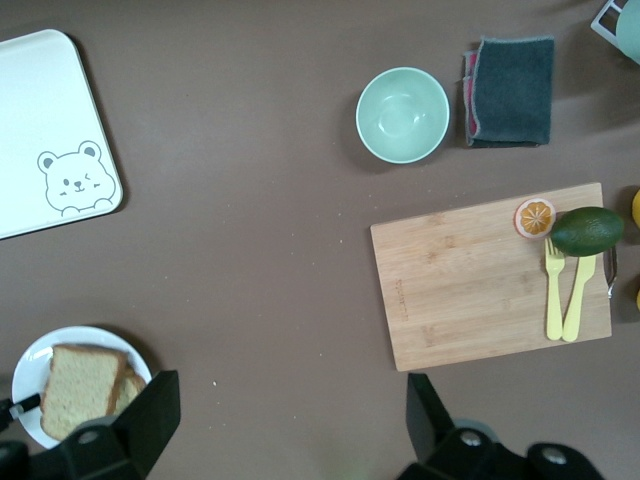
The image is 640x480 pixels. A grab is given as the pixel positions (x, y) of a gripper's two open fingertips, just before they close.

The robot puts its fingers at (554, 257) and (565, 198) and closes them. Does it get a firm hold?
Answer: No

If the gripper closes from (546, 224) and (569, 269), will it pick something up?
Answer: No

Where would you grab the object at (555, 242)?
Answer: [[578, 258], [585, 201]]

